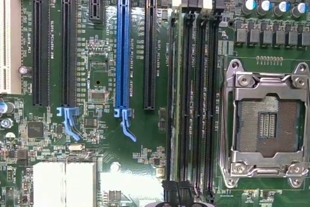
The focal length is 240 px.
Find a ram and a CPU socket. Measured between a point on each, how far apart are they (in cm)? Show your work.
Ram: pixel (179, 102), depth ≈ 18.7 cm
CPU socket: pixel (268, 124), depth ≈ 19.1 cm
Offset across the image ≈ 7.4 cm
Depth offset = 19.1 − 18.7 = 0.4 cm
Straight-line distance = √(offset across the image² + depth offset²) = √(7.4² + 0.4²) = 7.4 cm
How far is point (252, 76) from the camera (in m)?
0.186
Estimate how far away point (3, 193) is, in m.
0.184
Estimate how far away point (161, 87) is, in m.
0.186
